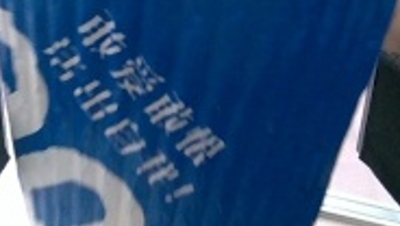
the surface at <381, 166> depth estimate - 10.3 centimeters.
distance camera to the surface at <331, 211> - 31.0 centimeters.
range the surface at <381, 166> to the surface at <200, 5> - 6.4 centimeters.
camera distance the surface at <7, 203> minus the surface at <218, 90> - 20.3 centimeters.
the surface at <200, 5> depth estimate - 5.5 centimeters.
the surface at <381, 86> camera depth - 10.1 centimeters.
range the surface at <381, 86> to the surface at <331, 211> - 22.4 centimeters.
